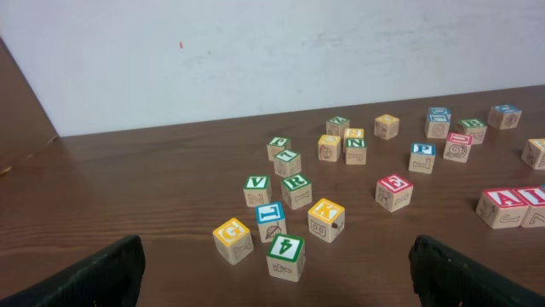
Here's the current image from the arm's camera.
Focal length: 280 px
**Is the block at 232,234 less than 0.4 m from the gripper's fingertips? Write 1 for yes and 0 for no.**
1

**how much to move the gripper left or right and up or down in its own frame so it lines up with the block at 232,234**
0.044 m to the left / 0.129 m down

